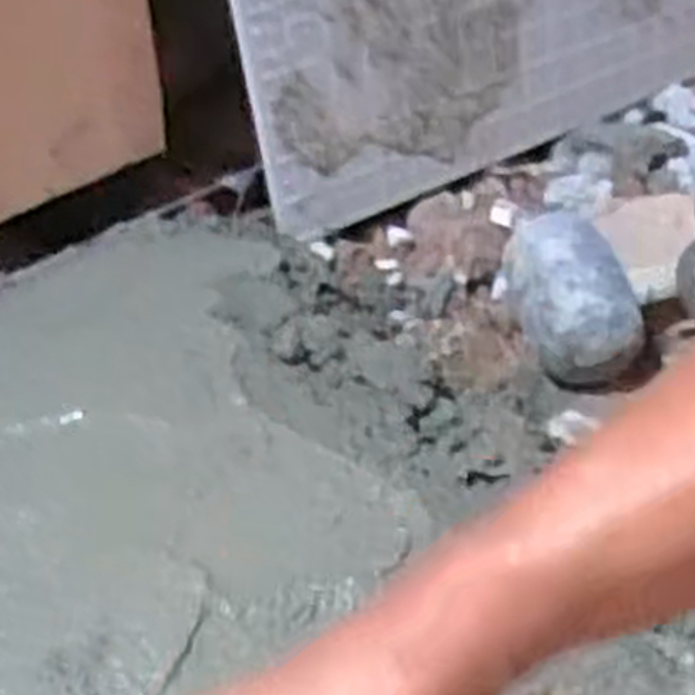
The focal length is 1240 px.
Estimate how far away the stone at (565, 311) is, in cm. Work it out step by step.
Edges: (527, 215), (614, 388)
Real size ≈ 10.4 cm
Apparent size = √((614 - 527)² + (388 - 215)²) = 194 px
Depth = focal length × real size / apparent size = 1240 × 10.4 / 194 = 66.5 cm
